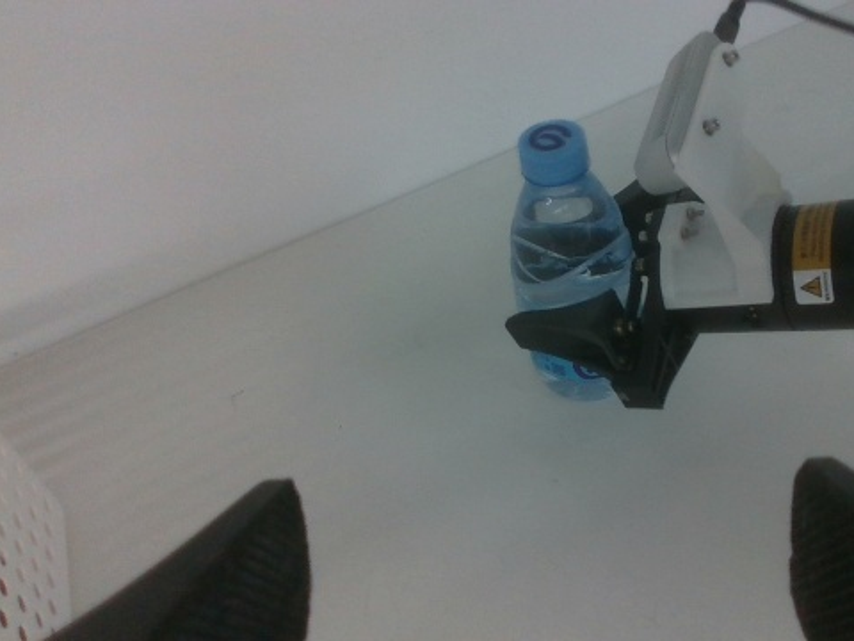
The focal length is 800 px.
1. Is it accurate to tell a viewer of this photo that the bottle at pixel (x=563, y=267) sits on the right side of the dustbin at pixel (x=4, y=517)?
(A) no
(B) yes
B
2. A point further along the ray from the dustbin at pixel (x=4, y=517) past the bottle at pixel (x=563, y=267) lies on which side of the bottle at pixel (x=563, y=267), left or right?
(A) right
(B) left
A
